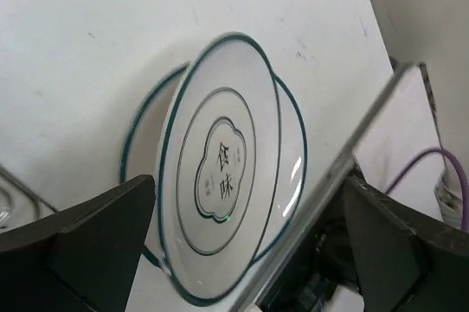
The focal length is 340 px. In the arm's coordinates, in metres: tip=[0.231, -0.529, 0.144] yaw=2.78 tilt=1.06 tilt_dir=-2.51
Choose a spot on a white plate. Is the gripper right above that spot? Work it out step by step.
White plate: at (143, 136)
Where the gripper would land: (134, 161)
Offset right in the image ≈ 0.005 m
Offset up in the image ≈ 0.018 m
Image right, in the arm's axes = (cos(yaw), sin(yaw)) = (cos(2.78), sin(2.78)) = (-0.935, 0.354)
Image up, in the arm's axes = (-sin(yaw), cos(yaw)) = (-0.354, -0.935)
Move = offset right × image right + offset up × image up = 0.005 × (-0.935, 0.354) + 0.018 × (-0.354, -0.935) = (-0.011, -0.015) m
Goal = tip + move = (0.231, -0.529) + (-0.011, -0.015) = (0.220, -0.544) m
Distance to move = √((-0.011)² + (-0.015)²) = 0.019 m
Lined up (within 0.02 m)? 0.019 < 0.02, so yes
